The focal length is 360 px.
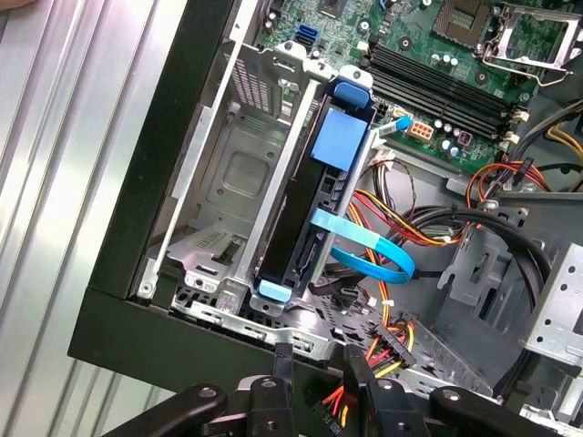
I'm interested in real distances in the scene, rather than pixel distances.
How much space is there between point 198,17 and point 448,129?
23.6 cm

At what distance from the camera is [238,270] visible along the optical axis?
0.187 meters

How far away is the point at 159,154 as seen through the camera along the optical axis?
0.160 metres

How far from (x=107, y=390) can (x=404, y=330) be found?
30.9cm

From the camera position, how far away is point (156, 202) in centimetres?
16.2

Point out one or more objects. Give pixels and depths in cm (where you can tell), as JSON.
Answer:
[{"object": "disk", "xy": [310, 205], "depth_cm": 18.6}, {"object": "loose power connector", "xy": [387, 344], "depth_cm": 17.8}, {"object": "flat blue cable", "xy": [380, 245]}]

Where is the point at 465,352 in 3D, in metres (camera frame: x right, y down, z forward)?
(0.138, 0.103, 0.283)

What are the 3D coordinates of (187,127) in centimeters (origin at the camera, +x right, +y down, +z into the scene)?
(-4.6, -4.3, 16.0)

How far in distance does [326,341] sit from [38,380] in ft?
1.072

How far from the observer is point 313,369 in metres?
0.173

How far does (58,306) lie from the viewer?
0.341 meters

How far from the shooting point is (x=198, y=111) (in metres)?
0.163

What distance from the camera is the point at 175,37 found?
0.155 meters

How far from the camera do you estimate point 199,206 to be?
33.1 cm

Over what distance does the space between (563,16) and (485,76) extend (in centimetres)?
7.4

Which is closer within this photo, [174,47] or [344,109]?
[174,47]

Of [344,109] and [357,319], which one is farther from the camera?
[357,319]
